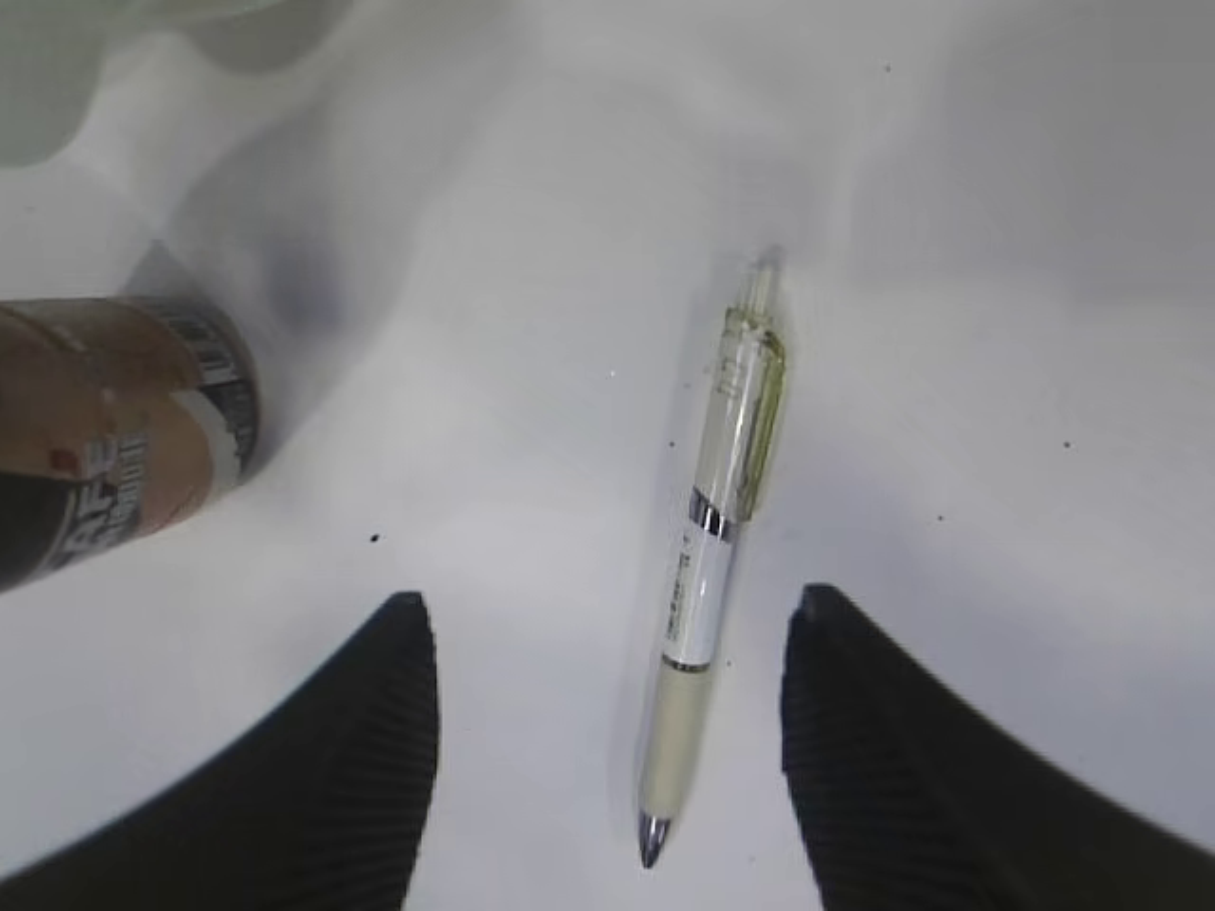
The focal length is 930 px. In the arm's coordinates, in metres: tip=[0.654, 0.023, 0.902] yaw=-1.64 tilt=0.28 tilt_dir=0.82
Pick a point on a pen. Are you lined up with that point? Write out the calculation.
Pen: at (720, 543)
Where the gripper would land: (691, 417)
Offset right in the image ≈ 0.008 m
Offset up in the image ≈ -0.028 m
Image right, in the arm's axes = (cos(yaw), sin(yaw)) = (cos(-1.64), sin(-1.64)) = (-0.069, -0.998)
Image up, in the arm's axes = (-sin(yaw), cos(yaw)) = (0.998, -0.069)
Move = offset right × image right + offset up × image up = 0.008 × (-0.069, -0.998) + (-0.028) × (0.998, -0.069) = (-0.028, -0.006) m
Target = tip + move = (0.654, 0.023) + (-0.028, -0.006) = (0.626, 0.017) m
Length of the move = √((-0.028)² + (-0.006)²) = 0.029 m
Lined up (within 0.02 m)? 0.029 ≥ 0.02, so no
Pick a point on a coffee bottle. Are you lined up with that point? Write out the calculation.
Coffee bottle: at (114, 456)
Where the gripper would land: (691, 417)
Offset right in the image ≈ -0.108 m
Offset up in the image ≈ 0.002 m
Image right, in the arm's axes = (cos(yaw), sin(yaw)) = (cos(-1.64), sin(-1.64)) = (-0.069, -0.998)
Image up, in the arm's axes = (-sin(yaw), cos(yaw)) = (0.998, -0.069)
Move = offset right × image right + offset up × image up = -0.108 × (-0.069, -0.998) + 0.002 × (0.998, -0.069) = (0.009, 0.108) m
Target = tip + move = (0.654, 0.023) + (0.009, 0.108) = (0.663, 0.131) m
Length of the move = √(0.009² + 0.108²) = 0.108 m
Lined up (within 0.02 m)? 0.108 ≥ 0.02, so no
